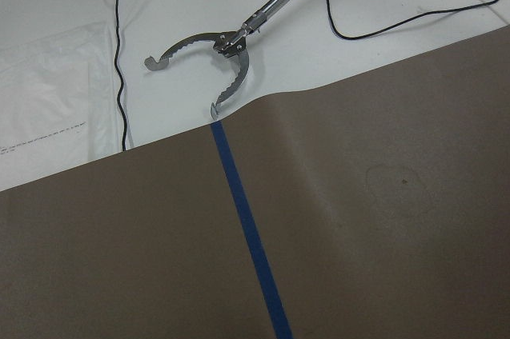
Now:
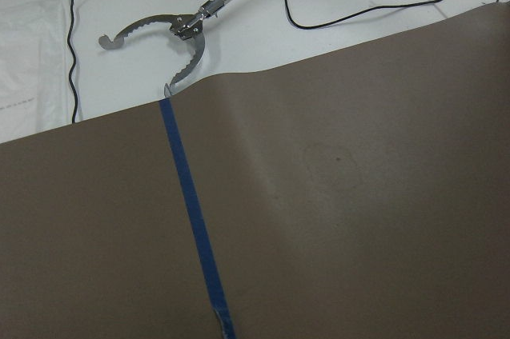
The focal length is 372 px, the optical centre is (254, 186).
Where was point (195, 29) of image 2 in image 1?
[239, 46]
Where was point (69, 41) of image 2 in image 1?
[116, 63]
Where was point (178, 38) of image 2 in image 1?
[222, 56]
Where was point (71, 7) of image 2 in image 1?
[117, 30]
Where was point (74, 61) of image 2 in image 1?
[122, 84]
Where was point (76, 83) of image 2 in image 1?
[124, 106]
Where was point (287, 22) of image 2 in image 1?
[331, 34]
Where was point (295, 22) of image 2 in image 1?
[340, 33]
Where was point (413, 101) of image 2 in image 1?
[483, 115]
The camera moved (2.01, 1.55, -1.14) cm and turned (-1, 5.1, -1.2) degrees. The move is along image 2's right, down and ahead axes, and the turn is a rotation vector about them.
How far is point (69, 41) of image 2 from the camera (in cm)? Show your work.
Match in image 1: (116, 63)
Lens distortion: small
With the camera's turn undone = (116, 63) rotated by (1, -5.1, 1.2) degrees = (79, 48)
Disparity in x = 79 - 69 = 10 px
Pixels from centre = 79 - 254 = -175 px
Depth = (focal length * move right - pixels from centre * move ahead) / disparity = (372 * 2.01 - (-175) * (-1.14)) / 10 = (747.72 - 199.5) / 10 = 548.22 / 10 = 54.8 cm
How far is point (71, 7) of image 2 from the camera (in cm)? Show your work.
Match in image 1: (117, 30)
Lens distortion: small
With the camera's turn undone = (117, 30) rotated by (1, -5.1, 1.2) degrees = (80, 13)
Disparity in x = 80 - 71 = 9 px, too small to triangulate
Estimated depth: about 58.6 cm
